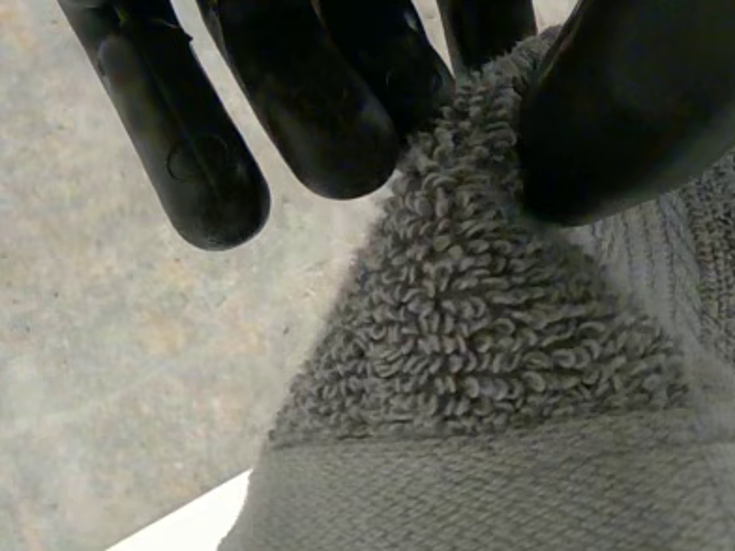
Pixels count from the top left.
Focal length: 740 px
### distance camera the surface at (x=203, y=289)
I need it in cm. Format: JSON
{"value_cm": 68.4}

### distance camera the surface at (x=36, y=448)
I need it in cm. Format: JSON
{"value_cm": 65.9}

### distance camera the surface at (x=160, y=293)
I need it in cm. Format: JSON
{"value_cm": 67.4}

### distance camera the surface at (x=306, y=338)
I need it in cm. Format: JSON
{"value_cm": 71.2}

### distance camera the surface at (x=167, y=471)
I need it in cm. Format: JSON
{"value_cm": 68.9}

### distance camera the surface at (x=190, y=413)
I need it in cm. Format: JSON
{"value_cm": 69.0}

